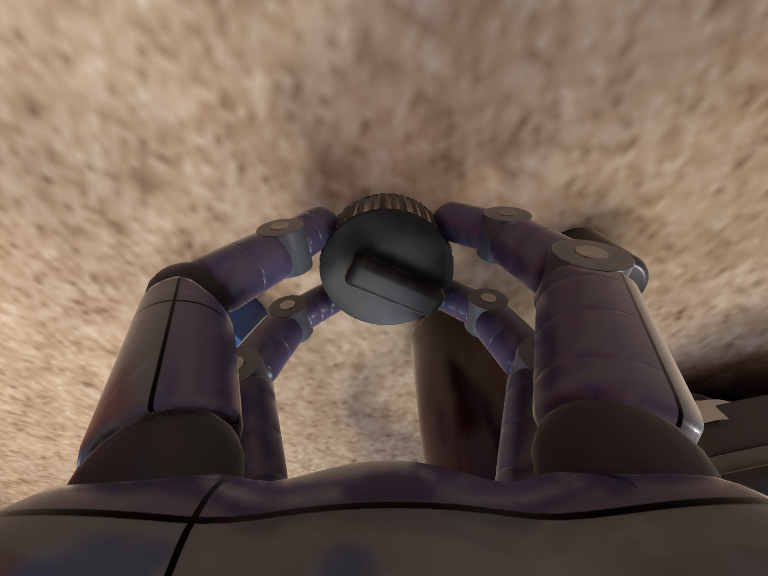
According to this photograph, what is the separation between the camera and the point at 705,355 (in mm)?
254

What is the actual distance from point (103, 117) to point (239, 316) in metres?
0.133

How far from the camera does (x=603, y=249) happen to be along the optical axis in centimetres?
8.3

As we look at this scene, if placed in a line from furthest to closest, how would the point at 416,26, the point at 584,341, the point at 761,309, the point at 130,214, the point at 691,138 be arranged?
the point at 761,309 → the point at 130,214 → the point at 691,138 → the point at 416,26 → the point at 584,341

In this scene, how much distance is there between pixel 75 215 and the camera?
181 mm

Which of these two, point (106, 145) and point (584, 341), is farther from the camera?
point (106, 145)

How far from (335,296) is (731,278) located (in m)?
0.296

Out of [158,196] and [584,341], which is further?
[158,196]

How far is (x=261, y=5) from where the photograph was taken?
12.6 centimetres

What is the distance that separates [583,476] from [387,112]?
6.57 inches

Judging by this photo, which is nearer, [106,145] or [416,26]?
[416,26]

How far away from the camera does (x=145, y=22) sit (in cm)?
12.9

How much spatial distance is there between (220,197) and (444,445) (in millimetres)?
197

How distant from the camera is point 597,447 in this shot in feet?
0.124

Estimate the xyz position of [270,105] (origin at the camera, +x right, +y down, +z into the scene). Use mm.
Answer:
(-61, -98, 147)

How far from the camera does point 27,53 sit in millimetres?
136

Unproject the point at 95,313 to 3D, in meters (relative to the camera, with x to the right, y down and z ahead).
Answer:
(-0.239, 0.021, 0.227)

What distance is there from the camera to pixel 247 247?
9.7 cm

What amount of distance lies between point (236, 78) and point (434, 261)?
0.138 m

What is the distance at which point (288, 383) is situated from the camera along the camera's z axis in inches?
10.93

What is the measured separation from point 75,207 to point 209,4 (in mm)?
153

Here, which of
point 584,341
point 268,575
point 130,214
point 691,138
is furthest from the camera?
point 130,214

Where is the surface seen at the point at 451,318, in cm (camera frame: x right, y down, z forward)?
(5.1, 2.3, 20.7)
